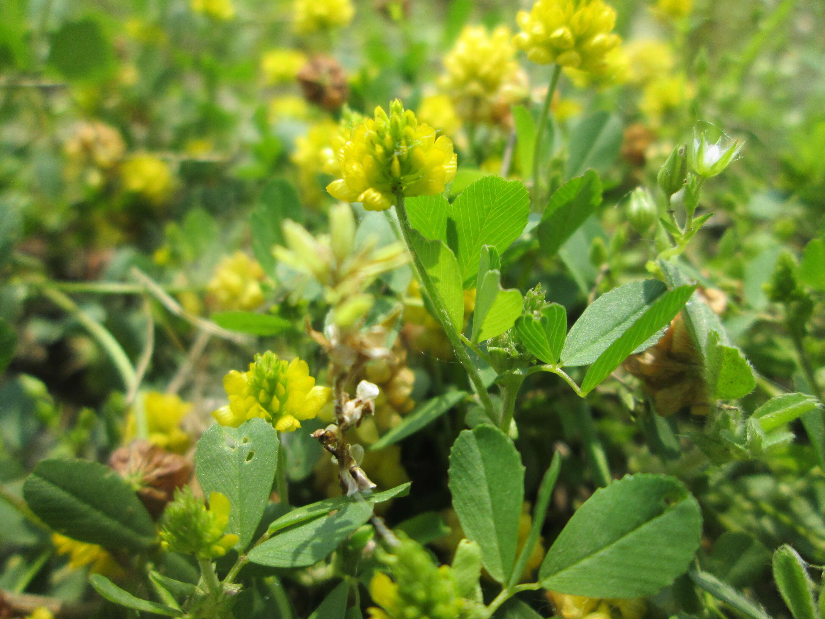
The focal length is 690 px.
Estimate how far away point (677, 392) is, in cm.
7.4
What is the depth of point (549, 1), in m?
0.080
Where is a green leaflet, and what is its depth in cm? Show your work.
Pixel: (626, 540)
Edge pixels: (542, 584), (697, 503)
Apparent size = √((697 - 542)² + (584 - 503)²) = 175 px
Actual size ≈ 1.5 cm
Distance = focal length · actual size / apparent size = 690 · 1.5 / 175 = 5.9 cm
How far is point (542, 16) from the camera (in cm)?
8.0
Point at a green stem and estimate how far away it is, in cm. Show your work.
Pixel: (443, 310)
Edge pixels: (397, 195), (492, 419)
Apparent size = √((492 - 397)² + (419 - 195)²) = 243 px
Actual size ≈ 2.3 cm
Distance = focal length · actual size / apparent size = 690 · 2.3 / 243 = 6.5 cm
